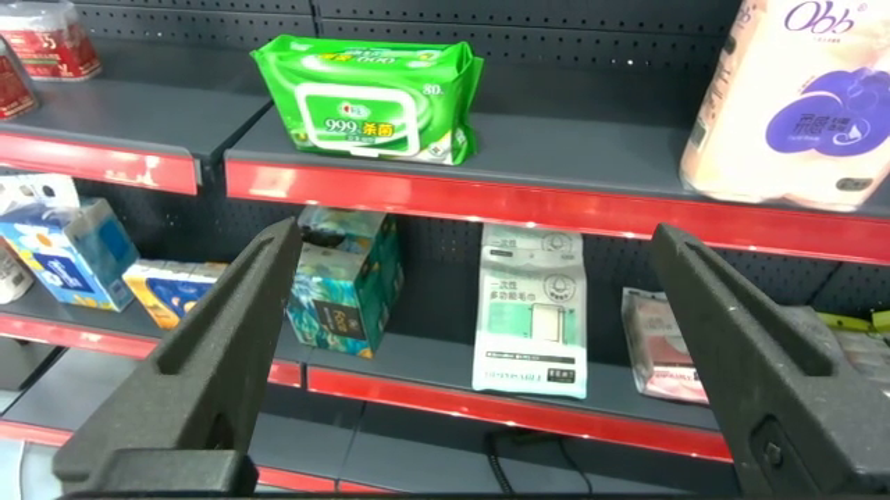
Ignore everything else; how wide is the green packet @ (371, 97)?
10.2 centimetres
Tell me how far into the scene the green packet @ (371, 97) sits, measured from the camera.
39.2 centimetres
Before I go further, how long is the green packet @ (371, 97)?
17.9 centimetres
